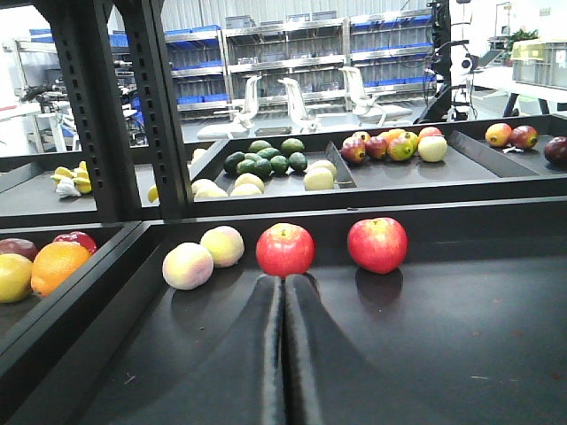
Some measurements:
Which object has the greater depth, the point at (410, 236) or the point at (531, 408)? The point at (410, 236).
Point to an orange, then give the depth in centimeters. (58, 266), 72.6 cm
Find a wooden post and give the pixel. I can't spot any wooden post.
